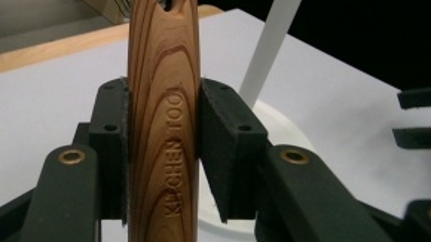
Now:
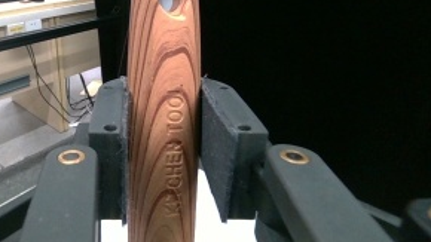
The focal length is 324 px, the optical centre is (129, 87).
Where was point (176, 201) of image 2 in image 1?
moved
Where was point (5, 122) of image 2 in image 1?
[62, 8]
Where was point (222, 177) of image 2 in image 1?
on the gripper
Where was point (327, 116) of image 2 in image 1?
[411, 32]
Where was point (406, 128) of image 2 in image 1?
out of view
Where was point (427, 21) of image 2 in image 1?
out of view
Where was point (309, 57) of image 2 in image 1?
out of view
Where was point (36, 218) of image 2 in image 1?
on the gripper
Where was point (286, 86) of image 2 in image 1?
out of view
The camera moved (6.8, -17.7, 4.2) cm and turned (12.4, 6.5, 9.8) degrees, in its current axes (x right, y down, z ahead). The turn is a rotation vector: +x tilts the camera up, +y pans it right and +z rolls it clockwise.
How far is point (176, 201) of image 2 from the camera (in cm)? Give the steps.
Same point in image 1: it moved, so can't triangulate
Depth ≈ 10.0 cm
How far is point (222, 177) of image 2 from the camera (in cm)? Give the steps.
Same point in image 1: it moves with the camera, so can't triangulate
Depth ≈ 8.3 cm
